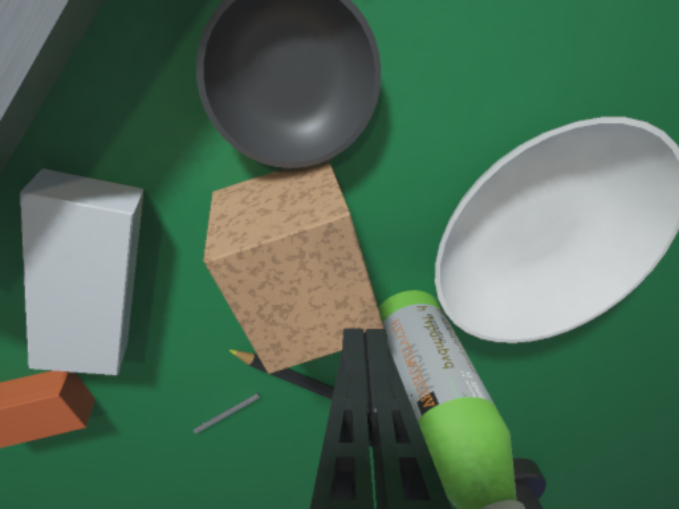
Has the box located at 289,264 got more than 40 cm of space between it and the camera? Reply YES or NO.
NO.
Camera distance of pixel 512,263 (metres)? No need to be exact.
0.31
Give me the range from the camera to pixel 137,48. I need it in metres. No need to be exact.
0.20
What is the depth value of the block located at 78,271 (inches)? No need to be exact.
9
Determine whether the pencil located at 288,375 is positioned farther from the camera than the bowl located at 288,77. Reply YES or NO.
YES.
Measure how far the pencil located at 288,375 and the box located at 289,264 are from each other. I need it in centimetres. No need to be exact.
16
